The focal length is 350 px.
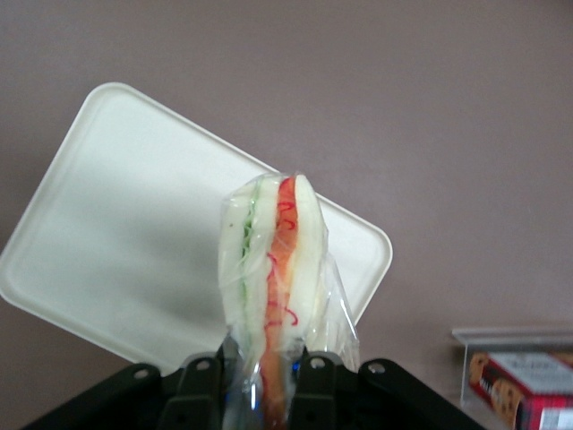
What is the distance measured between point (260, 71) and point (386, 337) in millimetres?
347

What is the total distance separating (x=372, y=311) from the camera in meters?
0.416

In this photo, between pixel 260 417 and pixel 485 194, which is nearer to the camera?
pixel 260 417

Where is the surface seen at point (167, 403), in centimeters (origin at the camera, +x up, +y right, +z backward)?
(-4.6, -3.0, -8.4)

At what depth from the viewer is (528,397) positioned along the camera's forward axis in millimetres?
319

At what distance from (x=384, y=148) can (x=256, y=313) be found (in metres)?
0.317

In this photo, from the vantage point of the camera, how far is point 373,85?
39.8 centimetres

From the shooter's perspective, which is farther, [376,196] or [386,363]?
[376,196]

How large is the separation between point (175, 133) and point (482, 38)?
37.6 centimetres

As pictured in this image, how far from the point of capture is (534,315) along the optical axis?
1.424 feet

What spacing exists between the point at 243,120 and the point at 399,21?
21.5cm

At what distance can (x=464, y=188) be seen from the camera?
416 mm

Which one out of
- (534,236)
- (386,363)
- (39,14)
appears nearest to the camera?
(386,363)

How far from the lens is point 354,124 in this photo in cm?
40.0

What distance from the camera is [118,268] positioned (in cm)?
38.7

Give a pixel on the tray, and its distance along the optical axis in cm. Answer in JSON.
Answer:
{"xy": [116, 243], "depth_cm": 38.5}

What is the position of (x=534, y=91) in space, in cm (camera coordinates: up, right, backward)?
(15.0, 29.7, -41.5)

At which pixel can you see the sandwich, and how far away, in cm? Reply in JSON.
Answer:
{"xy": [273, 270], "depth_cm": 14.9}

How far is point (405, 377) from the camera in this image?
0.326ft
